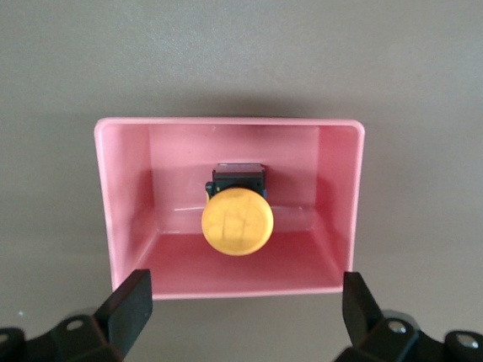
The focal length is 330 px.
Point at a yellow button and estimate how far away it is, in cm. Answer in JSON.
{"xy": [237, 215], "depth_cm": 17.3}
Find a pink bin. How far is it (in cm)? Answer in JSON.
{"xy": [158, 162], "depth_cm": 24.4}
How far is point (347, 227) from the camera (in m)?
0.205
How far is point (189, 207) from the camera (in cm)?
25.6
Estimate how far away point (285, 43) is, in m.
0.234
